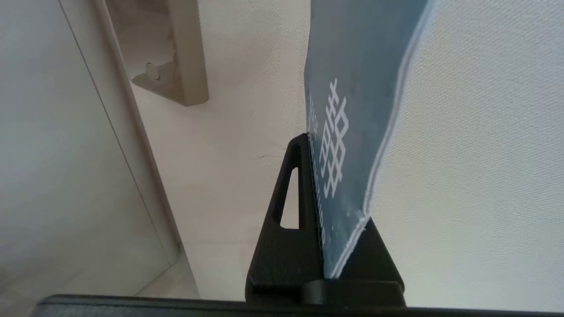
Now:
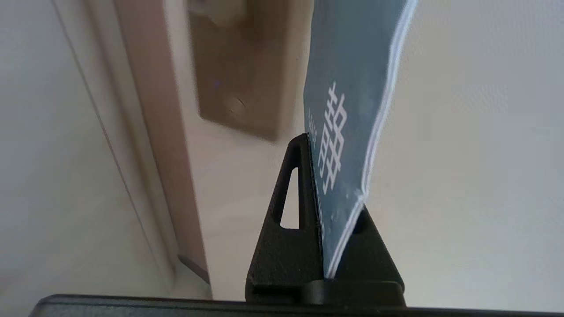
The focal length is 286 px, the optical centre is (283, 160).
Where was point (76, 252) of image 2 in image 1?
[83, 217]
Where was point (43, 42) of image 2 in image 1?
[48, 24]
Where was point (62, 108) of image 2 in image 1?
[67, 86]
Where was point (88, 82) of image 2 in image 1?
[91, 63]
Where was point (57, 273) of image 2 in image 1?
[66, 235]
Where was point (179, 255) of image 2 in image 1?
hidden
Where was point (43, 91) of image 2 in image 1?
[49, 69]
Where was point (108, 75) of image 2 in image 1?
[110, 56]
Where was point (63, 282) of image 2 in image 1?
[71, 244]
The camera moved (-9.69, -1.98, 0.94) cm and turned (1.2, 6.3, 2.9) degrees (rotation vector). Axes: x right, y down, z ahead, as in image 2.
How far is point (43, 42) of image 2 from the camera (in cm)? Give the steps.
In image 1: (48, 24)
Lens distortion: small
With the camera's turn undone = (48, 24) rotated by (-1.2, -6.3, -2.9) degrees = (-15, 31)
Disparity in x = -15 − 43 = -58 px
Pixels from centre = -15 − 283 = -298 px
Depth = (focal length × move right − pixels from centre × move ahead) / disparity = (286 × (-9.69) − (-298) × 0.94) / (-58) = (-2771.34 − (-280.12)) / (-58) = -2491.22 / (-58) = 43.0 cm
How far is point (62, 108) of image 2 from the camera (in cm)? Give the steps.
In image 1: (67, 86)
Lens distortion: small
With the camera's turn undone = (67, 86) rotated by (-1.2, -6.3, -2.9) degrees = (10, 98)
Disparity in x = 10 − 62 = -52 px
Pixels from centre = 10 − 283 = -273 px
Depth = (focal length × move right − pixels from centre × move ahead) / disparity = (286 × (-9.69) − (-273) × 0.94) / (-52) = (-2771.34 − (-256.62)) / (-52) = -2514.72 / (-52) = 48.4 cm
